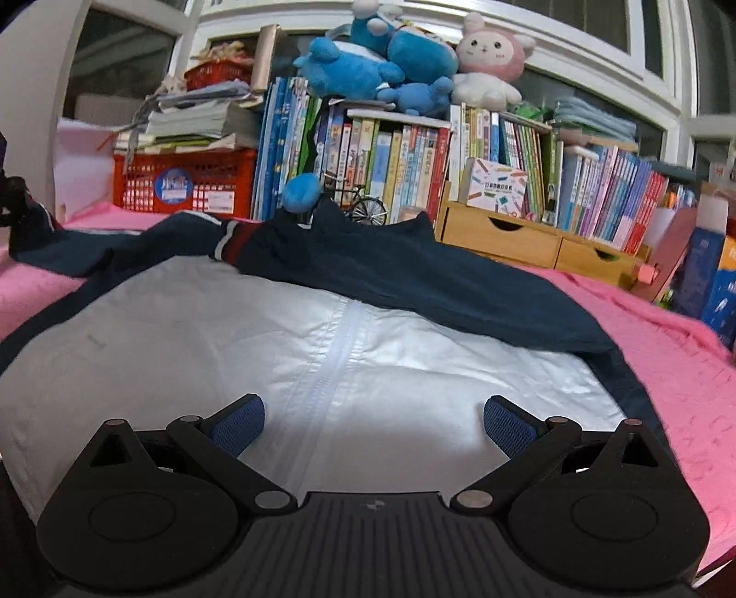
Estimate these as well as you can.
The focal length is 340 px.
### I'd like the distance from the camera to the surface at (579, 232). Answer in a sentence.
The camera is 0.600 m from the surface at (579, 232).

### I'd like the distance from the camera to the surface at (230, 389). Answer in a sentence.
The camera is 0.151 m from the surface at (230, 389).

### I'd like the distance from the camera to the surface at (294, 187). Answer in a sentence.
The camera is 0.566 m from the surface at (294, 187).

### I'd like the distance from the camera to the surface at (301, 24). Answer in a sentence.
The camera is 0.617 m from the surface at (301, 24).

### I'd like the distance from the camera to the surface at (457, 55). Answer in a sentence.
The camera is 0.577 m from the surface at (457, 55).

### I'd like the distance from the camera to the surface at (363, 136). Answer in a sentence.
The camera is 0.587 m from the surface at (363, 136).

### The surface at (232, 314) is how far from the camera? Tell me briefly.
0.217 m.

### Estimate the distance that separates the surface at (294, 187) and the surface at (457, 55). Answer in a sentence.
It comes to 0.467 m.

